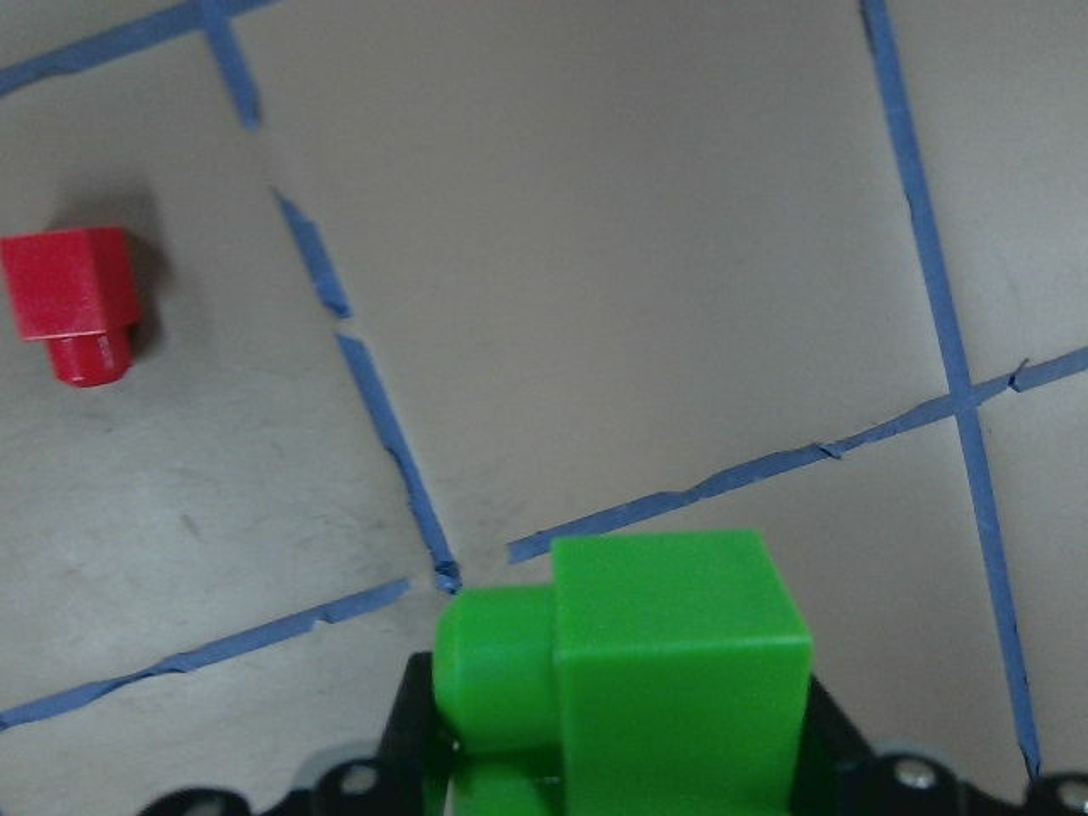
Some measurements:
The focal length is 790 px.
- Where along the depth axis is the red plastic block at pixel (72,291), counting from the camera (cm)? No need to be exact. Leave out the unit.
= 28
